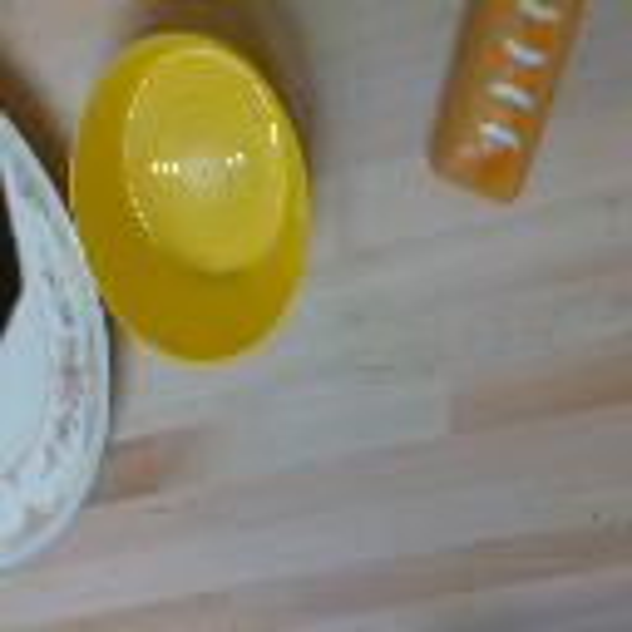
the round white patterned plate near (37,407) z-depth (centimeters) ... 35.2
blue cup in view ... no
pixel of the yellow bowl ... (195,195)
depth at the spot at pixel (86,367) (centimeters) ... 33.4
